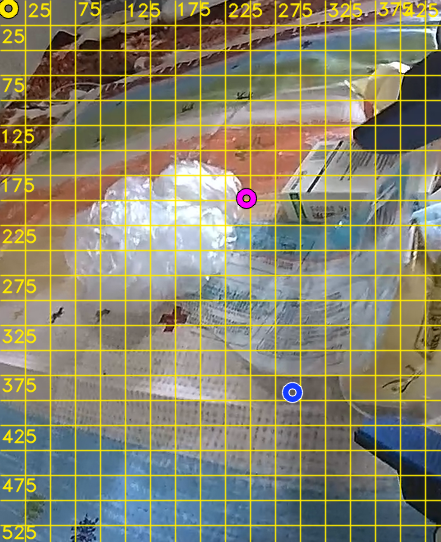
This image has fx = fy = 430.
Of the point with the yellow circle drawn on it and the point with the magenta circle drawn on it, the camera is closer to the point with the magenta circle drawn on it.
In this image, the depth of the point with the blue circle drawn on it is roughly 20.1cm.
